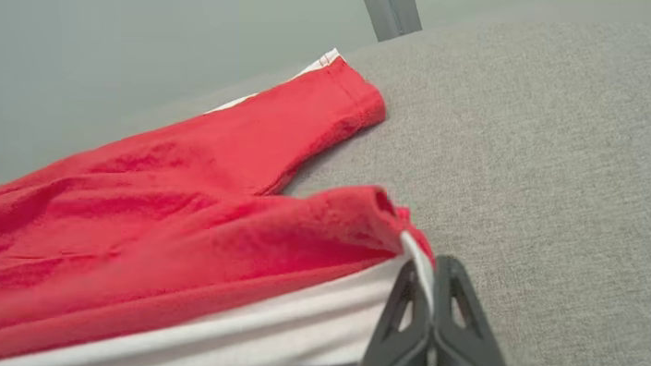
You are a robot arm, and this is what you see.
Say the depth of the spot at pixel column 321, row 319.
12.6 centimeters.
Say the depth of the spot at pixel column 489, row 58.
31.8 centimeters.
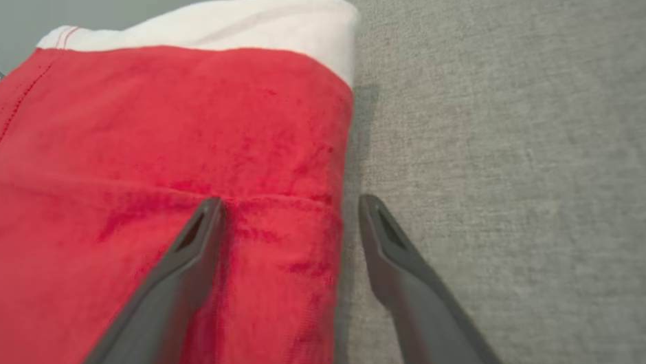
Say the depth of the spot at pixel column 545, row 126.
11.4 centimeters.
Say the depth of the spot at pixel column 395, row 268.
8.0 centimeters.
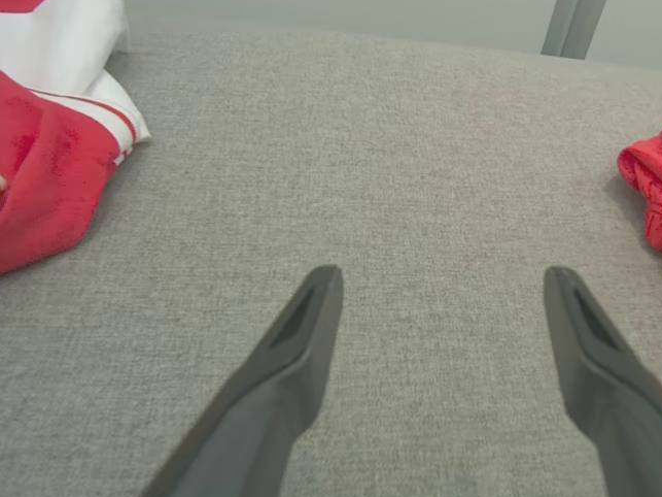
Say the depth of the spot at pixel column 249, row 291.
18.8 centimeters.
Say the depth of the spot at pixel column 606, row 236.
20.8 centimeters.
